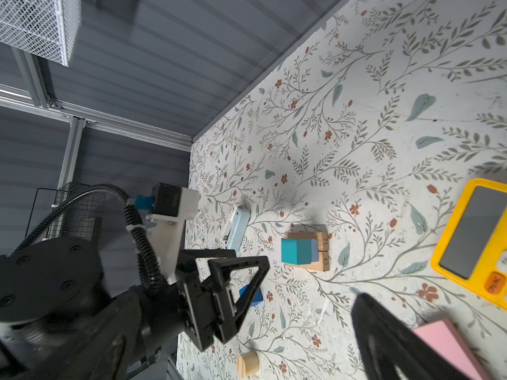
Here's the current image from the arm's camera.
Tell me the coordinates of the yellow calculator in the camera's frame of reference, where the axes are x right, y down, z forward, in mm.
(200, 54, 171)
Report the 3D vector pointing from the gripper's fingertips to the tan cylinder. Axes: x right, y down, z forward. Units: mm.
(4, 250, 295)
